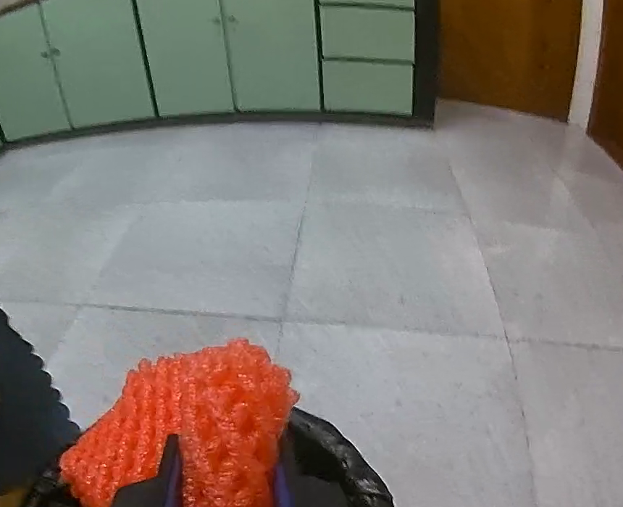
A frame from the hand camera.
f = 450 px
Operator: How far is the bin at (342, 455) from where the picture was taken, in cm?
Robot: about 37cm
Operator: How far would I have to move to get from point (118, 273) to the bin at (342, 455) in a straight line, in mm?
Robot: about 897mm
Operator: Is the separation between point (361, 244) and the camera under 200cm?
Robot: yes
